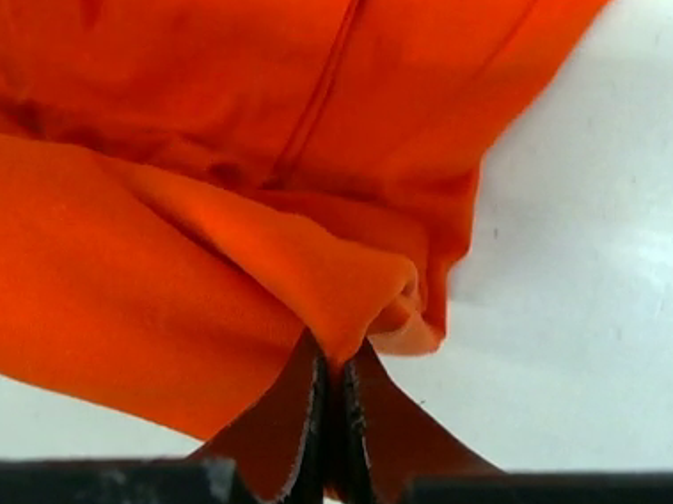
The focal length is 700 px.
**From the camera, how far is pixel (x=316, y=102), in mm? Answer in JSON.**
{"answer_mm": 235}

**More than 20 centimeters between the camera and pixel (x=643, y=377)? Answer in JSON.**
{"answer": true}

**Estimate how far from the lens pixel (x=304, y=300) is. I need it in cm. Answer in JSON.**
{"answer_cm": 13.6}

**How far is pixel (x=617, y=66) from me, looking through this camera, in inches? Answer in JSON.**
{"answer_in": 8.7}

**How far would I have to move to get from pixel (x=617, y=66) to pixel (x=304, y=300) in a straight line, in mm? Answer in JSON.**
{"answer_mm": 145}

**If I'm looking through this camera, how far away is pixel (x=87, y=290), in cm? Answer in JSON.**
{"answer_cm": 15.4}

